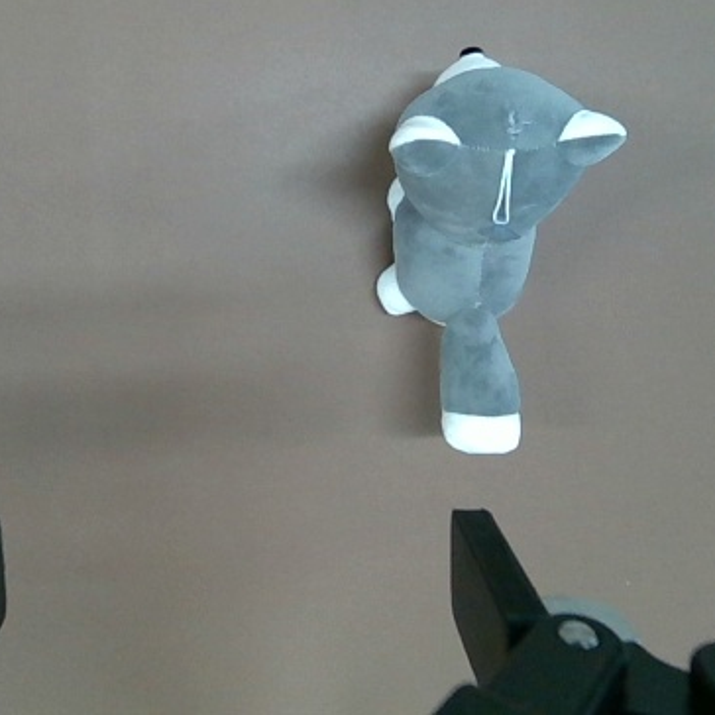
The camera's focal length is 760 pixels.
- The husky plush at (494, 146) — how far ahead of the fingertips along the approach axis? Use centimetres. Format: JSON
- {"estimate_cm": 29.3}
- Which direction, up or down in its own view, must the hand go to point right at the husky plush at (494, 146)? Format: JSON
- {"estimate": "up"}
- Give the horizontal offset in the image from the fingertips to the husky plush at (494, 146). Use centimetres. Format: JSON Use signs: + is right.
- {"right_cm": 14.1}
